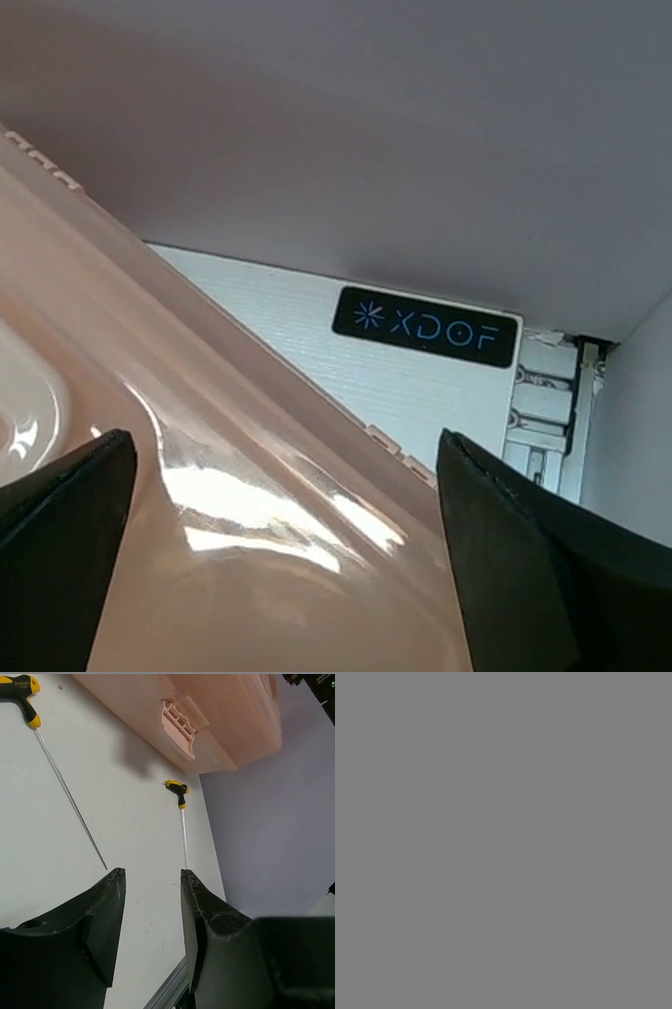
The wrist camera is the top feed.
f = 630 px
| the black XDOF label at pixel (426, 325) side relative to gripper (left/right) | right |
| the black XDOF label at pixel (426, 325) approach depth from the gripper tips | 18.6 cm |
